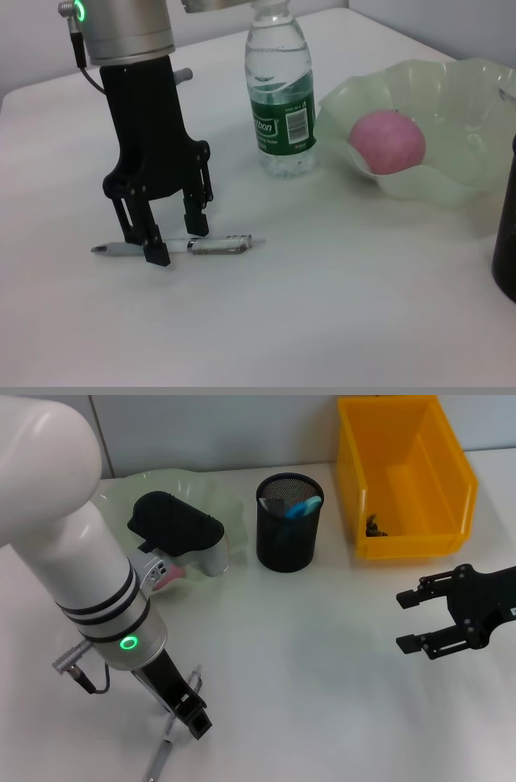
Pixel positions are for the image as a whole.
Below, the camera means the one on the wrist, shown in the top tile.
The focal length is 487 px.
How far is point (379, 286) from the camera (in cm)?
35.2
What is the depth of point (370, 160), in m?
0.425
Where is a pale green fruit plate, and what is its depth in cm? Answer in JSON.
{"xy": [459, 89], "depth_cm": 49.7}
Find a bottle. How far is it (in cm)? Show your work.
Location: (278, 96)
Edges: (248, 91), (313, 85)
Apparent size = sqrt((313 - 248)^2 + (91 - 85)^2) = 65 px
Real size ≈ 5.8 cm
Depth = focal length * real size / apparent size = 487 * 5.8 / 65 = 43.5 cm
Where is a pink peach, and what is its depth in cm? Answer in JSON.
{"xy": [387, 142], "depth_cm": 41.5}
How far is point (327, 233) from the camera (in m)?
0.405
